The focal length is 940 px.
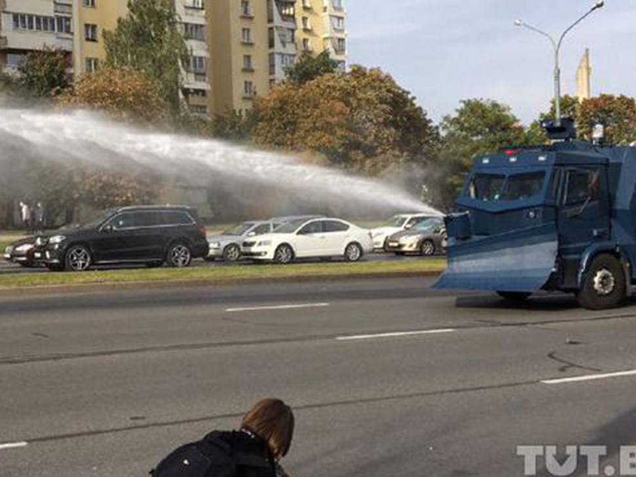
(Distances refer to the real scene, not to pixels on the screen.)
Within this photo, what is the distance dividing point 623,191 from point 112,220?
15.6 m

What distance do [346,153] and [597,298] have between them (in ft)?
147

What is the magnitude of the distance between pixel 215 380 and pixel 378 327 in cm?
422

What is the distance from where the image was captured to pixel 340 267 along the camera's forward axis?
75.9ft

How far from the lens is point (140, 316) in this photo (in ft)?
46.9

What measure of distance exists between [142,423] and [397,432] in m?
1.98

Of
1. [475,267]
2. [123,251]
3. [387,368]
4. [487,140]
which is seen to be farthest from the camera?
[487,140]

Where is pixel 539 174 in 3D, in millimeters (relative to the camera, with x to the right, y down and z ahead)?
(3426, -996, 14507)

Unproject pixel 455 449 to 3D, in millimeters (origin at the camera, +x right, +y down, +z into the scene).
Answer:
(969, 1482, 6589)

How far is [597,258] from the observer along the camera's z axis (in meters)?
14.6

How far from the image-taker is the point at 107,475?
5.91 metres

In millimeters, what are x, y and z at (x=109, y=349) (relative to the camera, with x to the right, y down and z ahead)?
(-2469, 1312, 11052)

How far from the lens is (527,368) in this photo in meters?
9.71

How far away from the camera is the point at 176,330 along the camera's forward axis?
41.6 feet

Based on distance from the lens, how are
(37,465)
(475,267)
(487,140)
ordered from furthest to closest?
(487,140)
(475,267)
(37,465)

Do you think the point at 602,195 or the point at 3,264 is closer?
the point at 602,195

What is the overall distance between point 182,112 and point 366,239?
3398cm

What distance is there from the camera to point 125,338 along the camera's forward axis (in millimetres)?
11919

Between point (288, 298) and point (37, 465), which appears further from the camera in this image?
point (288, 298)

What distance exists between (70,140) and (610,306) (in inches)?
1119

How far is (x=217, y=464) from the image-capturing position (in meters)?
3.11

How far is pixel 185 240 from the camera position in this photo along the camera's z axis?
89.9 ft

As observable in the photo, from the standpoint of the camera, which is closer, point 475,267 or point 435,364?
point 435,364
